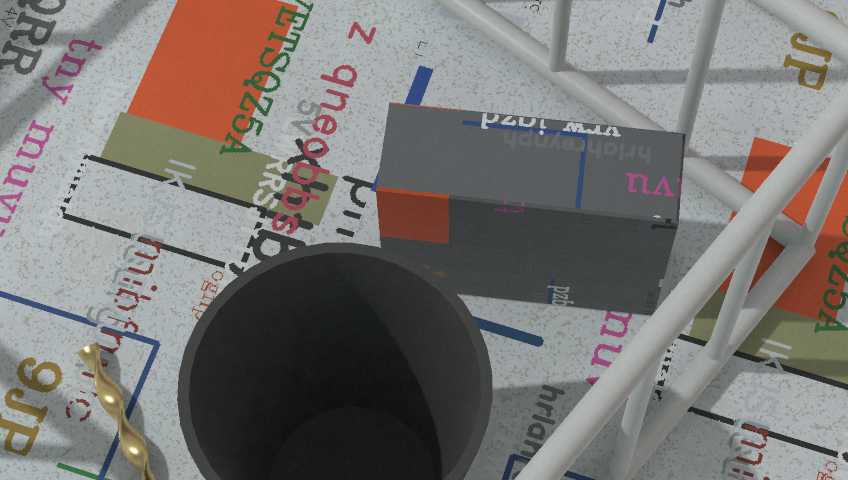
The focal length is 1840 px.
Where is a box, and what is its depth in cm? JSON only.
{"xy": [531, 205], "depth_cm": 51.3}
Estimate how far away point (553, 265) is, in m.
0.548
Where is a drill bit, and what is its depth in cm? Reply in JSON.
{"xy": [117, 412], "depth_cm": 55.7}
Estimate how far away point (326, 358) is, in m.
0.531
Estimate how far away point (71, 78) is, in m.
0.612
